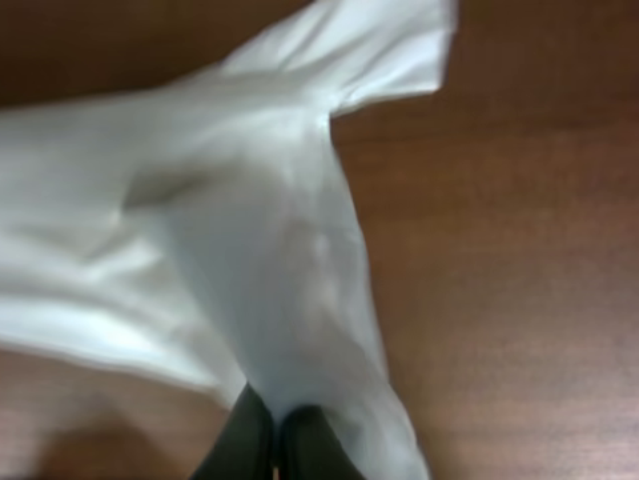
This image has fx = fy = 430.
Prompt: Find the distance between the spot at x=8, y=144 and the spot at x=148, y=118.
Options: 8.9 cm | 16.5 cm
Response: 16.5 cm

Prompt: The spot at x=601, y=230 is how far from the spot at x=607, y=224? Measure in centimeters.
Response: 0.7 cm.

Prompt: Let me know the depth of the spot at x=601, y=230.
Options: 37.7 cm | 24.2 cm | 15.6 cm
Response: 37.7 cm

